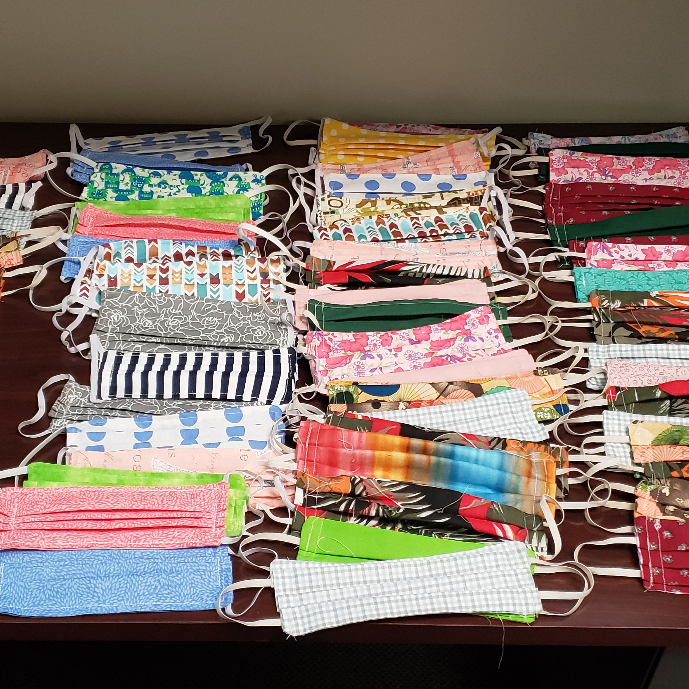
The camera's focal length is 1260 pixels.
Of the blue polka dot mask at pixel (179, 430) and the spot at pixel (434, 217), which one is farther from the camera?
the spot at pixel (434, 217)

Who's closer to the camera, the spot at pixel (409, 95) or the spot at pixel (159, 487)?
the spot at pixel (159, 487)

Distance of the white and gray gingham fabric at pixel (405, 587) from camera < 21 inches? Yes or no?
no

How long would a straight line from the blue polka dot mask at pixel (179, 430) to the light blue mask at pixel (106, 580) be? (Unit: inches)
6.2 inches

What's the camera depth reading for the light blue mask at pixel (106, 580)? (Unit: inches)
39.1 inches

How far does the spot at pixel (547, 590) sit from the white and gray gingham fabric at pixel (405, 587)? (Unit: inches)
4.4 inches

